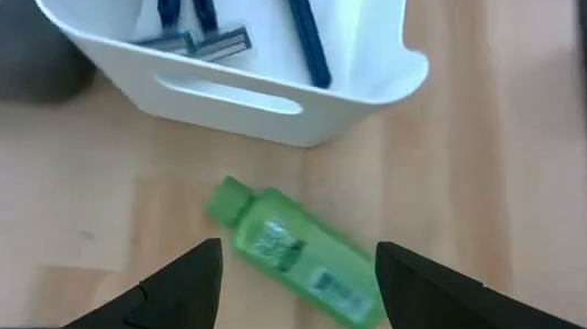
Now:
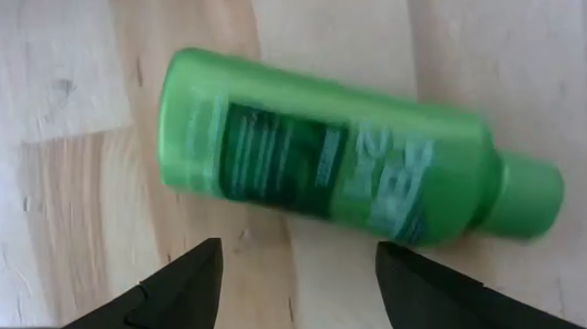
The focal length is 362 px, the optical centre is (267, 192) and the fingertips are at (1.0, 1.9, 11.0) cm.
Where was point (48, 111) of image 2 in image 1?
[71, 246]
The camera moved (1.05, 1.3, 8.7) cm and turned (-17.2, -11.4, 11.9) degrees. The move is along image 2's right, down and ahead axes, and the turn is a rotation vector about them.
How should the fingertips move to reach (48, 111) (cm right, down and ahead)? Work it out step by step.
In image 1: (71, 246)
Lens distortion: small
With the camera's turn undone = (71, 246) rotated by (17.2, 11.4, -11.9) degrees = (161, 166)
Disparity in x = 161 - 48 = 113 px
Pixels from centre = 161 - 267 = -106 px
Depth = (focal length * move right - pixels from centre * move ahead) / disparity = (362 * 1.05 - (-106) * 8.7) / 113 = (380.1 - (-922.2)) / 113 = 1302.3 / 113 = 11.5 cm
Right of the camera = (x - centre x) * depth / focal length = (48 - 267) * 11.5 / 362 = -7.0 cm
Down from the camera = (y - centre y) * depth / focal length = (111 - 192) * 11.5 / 362 = -2.6 cm
From the fingertips = (right, down, depth) - fingertips = (-7.0, -2.6, 11.5) - (1.0, 1.9, 11.0) = (-8.0, -4.5, 0.5) cm
If I closed now, would that point be between the fingertips? no
